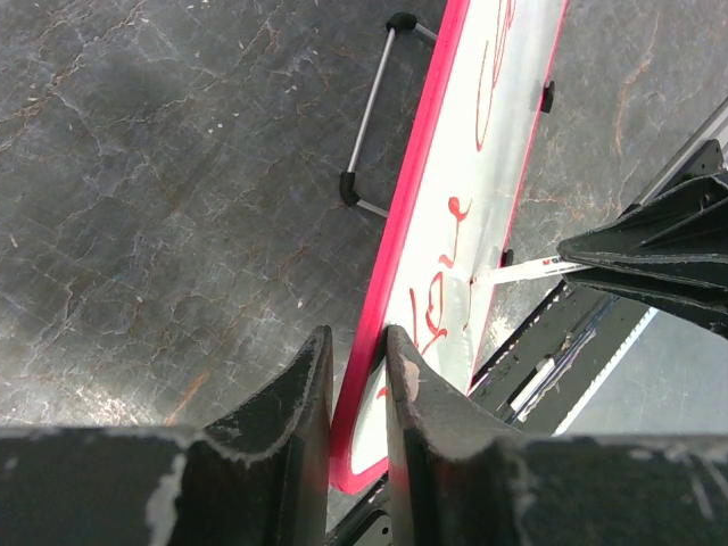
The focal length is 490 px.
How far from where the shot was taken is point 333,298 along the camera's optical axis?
1.209 ft

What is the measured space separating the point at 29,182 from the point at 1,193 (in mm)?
14

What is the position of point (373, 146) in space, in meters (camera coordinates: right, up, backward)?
(0.007, 0.097, -0.377)

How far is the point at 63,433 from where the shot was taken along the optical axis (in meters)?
0.036

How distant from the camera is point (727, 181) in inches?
9.24

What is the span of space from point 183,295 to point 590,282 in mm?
242

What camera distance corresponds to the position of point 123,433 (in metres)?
0.035

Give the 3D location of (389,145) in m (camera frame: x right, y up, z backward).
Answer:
(0.020, 0.100, -0.384)

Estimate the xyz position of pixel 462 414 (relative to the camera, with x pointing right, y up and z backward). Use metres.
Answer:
(0.017, -0.024, -0.083)

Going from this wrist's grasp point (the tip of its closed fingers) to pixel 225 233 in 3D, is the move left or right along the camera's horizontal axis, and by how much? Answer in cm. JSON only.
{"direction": "left", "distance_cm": 9.0}

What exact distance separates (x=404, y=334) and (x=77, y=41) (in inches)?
10.57

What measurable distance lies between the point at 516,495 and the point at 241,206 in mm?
317

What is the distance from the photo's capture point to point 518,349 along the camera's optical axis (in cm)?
47.2

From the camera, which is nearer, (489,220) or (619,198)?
(489,220)

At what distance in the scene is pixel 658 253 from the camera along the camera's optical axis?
237 mm

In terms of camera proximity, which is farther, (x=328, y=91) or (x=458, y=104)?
(x=328, y=91)

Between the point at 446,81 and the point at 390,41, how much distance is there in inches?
10.24

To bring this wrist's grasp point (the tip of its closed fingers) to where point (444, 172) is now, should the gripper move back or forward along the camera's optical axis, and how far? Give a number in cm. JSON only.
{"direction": "forward", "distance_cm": 2.1}

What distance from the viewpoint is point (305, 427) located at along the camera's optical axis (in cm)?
7.8

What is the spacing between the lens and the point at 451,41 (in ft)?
0.479

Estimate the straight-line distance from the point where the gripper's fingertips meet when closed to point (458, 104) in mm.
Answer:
85

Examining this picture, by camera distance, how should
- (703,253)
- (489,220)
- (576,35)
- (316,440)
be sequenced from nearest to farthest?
(316,440)
(703,253)
(489,220)
(576,35)

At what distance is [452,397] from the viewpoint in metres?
0.091

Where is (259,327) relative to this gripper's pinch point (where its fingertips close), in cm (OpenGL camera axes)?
(-7.0, -1.8, -19.2)

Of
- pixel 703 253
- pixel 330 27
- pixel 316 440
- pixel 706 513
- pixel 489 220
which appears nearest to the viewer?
pixel 706 513

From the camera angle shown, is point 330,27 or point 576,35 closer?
point 330,27

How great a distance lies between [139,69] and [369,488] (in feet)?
1.124
